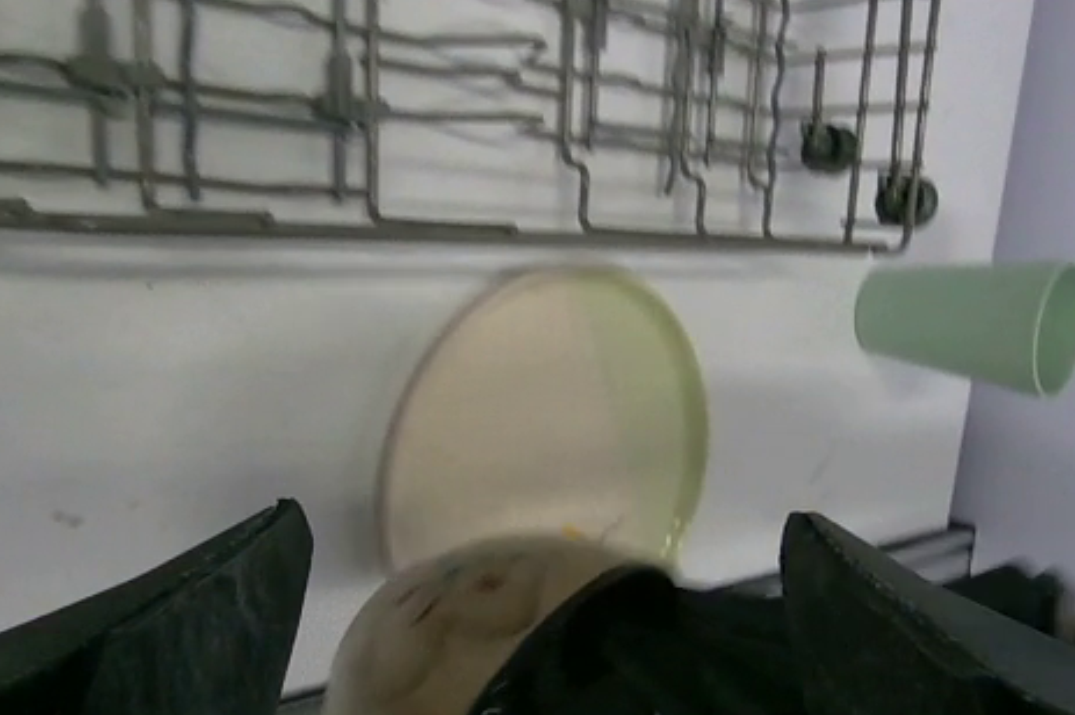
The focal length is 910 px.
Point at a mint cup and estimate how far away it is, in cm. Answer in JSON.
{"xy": [994, 323], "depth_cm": 55.3}
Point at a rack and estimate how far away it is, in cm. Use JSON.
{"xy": [702, 61], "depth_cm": 47.4}
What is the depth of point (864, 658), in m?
0.107
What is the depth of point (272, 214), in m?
0.334
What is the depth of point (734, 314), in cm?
53.8
